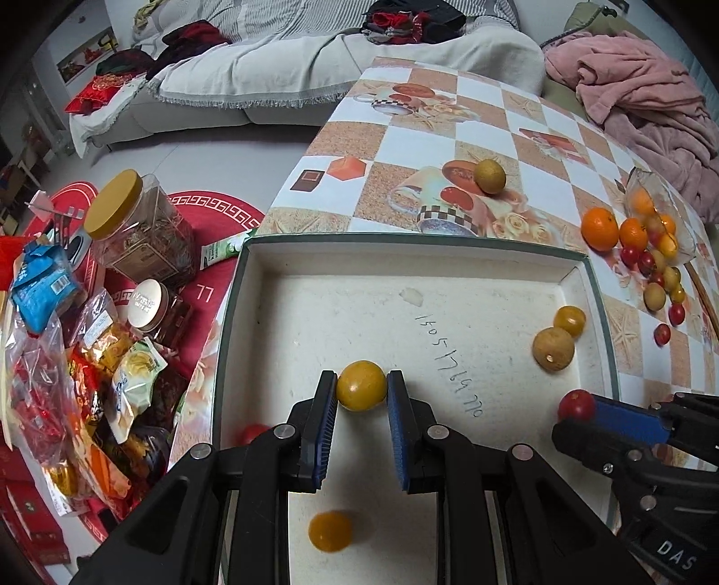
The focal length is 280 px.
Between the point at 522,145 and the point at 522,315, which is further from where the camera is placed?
the point at 522,145

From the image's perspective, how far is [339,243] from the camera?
13.8 centimetres

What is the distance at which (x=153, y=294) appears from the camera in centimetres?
29.4

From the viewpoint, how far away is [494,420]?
129mm

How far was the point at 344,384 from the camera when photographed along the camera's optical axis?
0.367 feet

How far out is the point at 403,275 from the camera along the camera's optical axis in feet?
0.529

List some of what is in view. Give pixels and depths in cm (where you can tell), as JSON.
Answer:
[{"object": "red tomato", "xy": [252, 434]}, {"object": "shallow white box", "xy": [405, 245], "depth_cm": 14.0}, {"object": "brown longan", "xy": [554, 349], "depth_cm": 12.3}, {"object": "yellow tomato", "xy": [361, 385], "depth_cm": 11.0}, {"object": "orange tomato", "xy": [330, 531], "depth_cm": 9.5}]

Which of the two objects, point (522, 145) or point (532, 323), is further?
point (522, 145)

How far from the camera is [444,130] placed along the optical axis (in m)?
0.228

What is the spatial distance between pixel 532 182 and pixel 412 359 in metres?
0.205

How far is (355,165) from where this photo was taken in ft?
0.669

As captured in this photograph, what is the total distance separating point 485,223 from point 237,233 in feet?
1.241

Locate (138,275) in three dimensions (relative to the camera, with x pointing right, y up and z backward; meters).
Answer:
(-0.326, 0.047, -0.305)

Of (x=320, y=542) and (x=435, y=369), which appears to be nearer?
(x=320, y=542)

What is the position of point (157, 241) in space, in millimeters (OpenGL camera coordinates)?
(-281, 90, -296)

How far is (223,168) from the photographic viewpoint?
3.244 ft

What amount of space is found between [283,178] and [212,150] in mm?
527

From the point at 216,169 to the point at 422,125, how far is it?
3.664 ft
